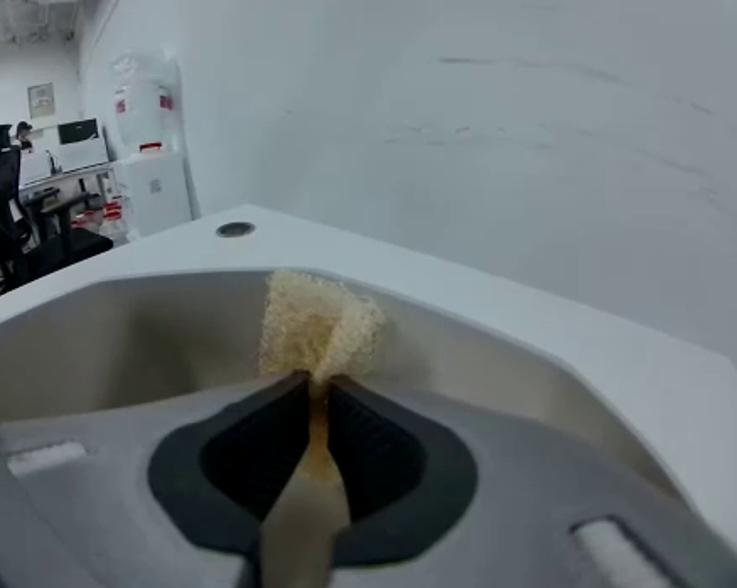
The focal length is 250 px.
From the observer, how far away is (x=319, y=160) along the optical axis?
609mm

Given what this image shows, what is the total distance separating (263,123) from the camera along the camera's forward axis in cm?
62.8

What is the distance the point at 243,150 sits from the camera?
71.4 centimetres

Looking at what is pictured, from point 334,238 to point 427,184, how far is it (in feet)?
0.84

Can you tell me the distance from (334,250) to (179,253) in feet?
0.79

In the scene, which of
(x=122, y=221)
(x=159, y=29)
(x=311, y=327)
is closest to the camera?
(x=311, y=327)

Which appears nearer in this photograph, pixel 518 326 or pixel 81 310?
pixel 81 310

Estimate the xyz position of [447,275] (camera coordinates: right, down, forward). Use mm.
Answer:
(108, -23, 352)

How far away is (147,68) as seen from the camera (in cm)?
58.0

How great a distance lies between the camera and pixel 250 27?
0.47 meters

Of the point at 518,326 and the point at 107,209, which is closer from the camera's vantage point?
the point at 518,326

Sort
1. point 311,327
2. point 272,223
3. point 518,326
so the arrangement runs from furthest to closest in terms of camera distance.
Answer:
1. point 272,223
2. point 518,326
3. point 311,327

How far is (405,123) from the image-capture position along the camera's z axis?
1.565 feet

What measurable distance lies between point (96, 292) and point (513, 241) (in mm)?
606

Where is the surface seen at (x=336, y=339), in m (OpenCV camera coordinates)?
(-0.014, 0.021, 0.117)

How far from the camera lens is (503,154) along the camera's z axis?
429mm

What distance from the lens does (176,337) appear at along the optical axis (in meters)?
0.13

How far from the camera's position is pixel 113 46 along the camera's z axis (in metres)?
0.80

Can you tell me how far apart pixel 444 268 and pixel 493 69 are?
0.39 m

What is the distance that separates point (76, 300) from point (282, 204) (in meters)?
0.73

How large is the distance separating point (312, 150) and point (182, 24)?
1000 mm

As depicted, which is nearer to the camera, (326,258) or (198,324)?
(198,324)

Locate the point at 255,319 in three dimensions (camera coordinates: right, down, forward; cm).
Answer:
(-6.3, 1.6, 13.8)
